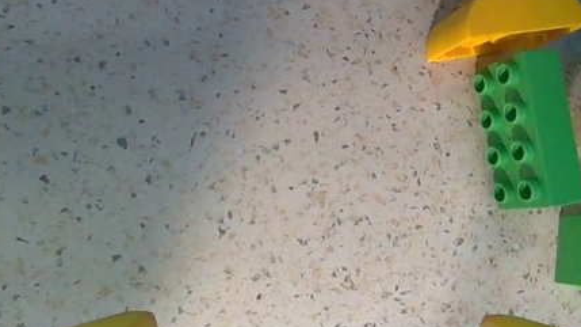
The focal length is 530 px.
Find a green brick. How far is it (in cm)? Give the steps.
Location: (524, 121)
Edges: (513, 56), (541, 205)
Size in the image = sqrt((541 - 513)^2 + (205 - 56)^2) = 152 px
Physical size: about 6.1 cm
Distance from the camera = focal length * physical size / size in the image = 530 * 6.1 / 152 = 21.3 cm
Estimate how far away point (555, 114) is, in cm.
21.2
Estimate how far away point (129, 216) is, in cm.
18.4
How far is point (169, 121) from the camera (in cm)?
19.3
